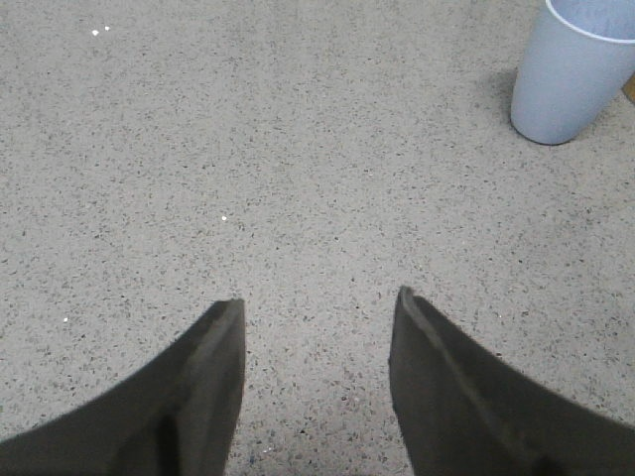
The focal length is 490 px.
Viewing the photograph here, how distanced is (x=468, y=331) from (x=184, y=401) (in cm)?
25.4

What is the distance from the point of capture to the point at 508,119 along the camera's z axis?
40.7 cm

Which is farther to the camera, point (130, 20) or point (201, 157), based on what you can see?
point (130, 20)

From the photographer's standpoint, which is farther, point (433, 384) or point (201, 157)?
point (201, 157)

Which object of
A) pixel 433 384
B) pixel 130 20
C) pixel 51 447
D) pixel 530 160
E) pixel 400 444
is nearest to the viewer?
pixel 51 447

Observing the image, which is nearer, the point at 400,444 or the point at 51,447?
the point at 51,447

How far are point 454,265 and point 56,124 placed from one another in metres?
0.323

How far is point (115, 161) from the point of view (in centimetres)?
36.9

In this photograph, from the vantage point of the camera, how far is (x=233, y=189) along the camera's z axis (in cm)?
35.7

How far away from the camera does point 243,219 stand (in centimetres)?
34.2

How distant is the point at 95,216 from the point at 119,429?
0.998 ft

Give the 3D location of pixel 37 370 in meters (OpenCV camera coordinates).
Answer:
(-0.159, 0.087, 0.278)

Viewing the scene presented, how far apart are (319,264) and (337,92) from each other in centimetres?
17.1

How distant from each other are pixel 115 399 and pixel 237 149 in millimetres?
319

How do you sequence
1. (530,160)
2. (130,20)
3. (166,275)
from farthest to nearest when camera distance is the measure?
(130,20) > (530,160) > (166,275)

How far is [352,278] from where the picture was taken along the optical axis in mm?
318

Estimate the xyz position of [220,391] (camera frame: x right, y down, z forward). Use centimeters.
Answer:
(-1.9, 3.4, 9.4)

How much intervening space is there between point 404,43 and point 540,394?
43.7 centimetres

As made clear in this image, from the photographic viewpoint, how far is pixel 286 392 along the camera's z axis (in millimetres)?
275

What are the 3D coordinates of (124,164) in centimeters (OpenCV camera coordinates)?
(-14.6, -3.9, 36.7)

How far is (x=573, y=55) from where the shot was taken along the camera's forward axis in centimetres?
31.5

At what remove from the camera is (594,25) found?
35.8 centimetres

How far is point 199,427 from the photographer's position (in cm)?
8.2
